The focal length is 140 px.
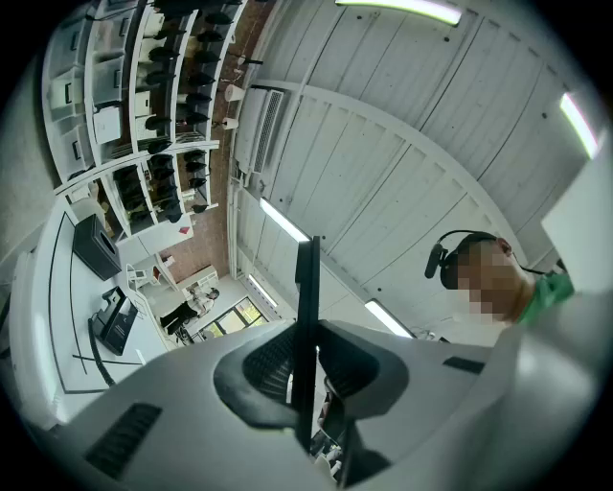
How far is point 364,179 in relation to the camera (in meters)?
1.612

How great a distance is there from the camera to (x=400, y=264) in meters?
1.725

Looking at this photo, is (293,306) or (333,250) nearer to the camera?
(333,250)

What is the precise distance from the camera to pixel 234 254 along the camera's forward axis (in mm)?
4284

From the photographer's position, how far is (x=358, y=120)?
1.321m

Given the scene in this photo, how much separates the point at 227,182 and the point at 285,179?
5.031 ft

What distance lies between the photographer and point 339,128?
1500 mm

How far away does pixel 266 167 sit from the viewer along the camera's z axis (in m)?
2.497

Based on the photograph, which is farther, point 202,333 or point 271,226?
point 202,333

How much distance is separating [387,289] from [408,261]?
577 millimetres

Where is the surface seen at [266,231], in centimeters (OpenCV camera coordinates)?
(-92.2, -35.5, 333.4)

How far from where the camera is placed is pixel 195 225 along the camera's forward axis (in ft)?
9.604

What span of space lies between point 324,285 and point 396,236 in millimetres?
1694

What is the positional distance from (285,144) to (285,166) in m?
0.365

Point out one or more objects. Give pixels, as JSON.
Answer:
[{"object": "telephone", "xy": [117, 322]}]

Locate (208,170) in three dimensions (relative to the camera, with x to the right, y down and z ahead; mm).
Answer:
(-1422, -1118, 1728)

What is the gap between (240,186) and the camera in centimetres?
271.0

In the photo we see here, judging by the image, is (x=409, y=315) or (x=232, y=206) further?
(x=232, y=206)
